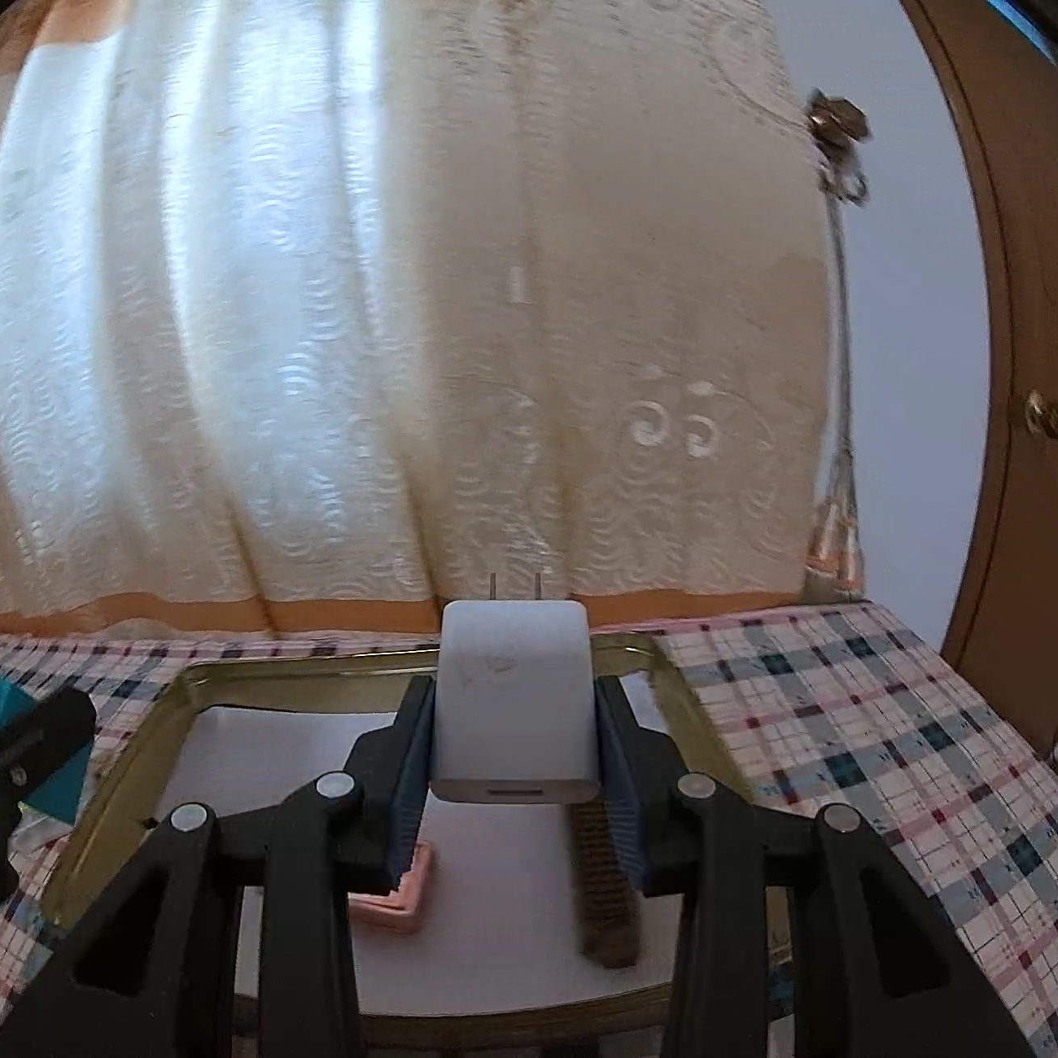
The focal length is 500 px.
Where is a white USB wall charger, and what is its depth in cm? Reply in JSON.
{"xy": [516, 701], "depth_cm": 10.6}
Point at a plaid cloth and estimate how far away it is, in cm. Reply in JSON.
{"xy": [872, 733], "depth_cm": 23.4}
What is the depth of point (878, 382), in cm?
35.3
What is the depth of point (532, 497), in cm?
33.8
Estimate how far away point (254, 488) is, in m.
0.33
